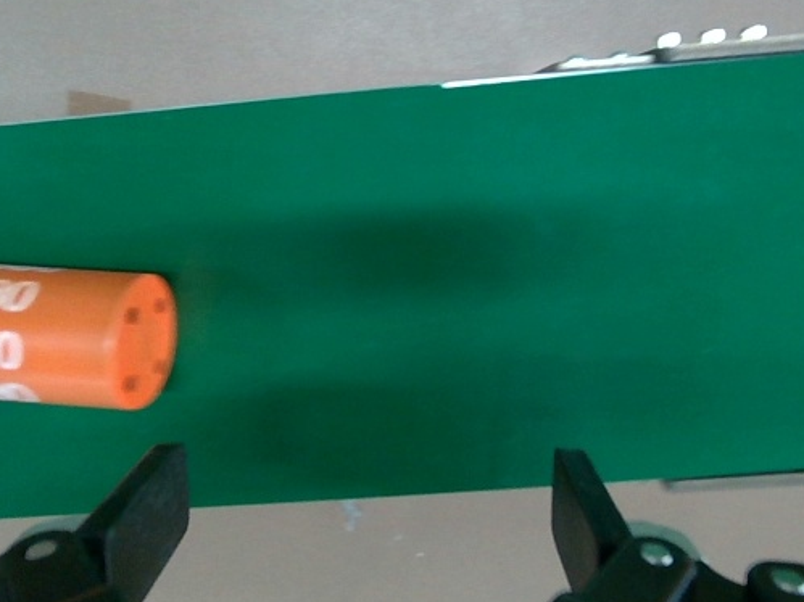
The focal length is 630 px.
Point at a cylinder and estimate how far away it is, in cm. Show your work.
Location: (81, 338)
Opposite edges: (30, 400), (39, 268)
Span in pixels = √((39 − 30)² + (400 − 268)²) = 132 px
True span ≈ 4.2 cm
Depth = focal length × true span ÷ span in pixels = 630 × 4.2 ÷ 132 = 20.0 cm
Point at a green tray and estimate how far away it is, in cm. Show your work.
Location: (439, 284)
Opposite edges: (382, 91), (406, 493)
Span in pixels = √((406 − 382)² + (493 − 91)²) = 403 px
True span ≈ 14.6 cm
Depth = focal length × true span ÷ span in pixels = 630 × 14.6 ÷ 403 = 22.8 cm
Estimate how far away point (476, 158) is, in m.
0.209
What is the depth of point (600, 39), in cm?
26.7
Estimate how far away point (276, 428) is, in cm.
22.8
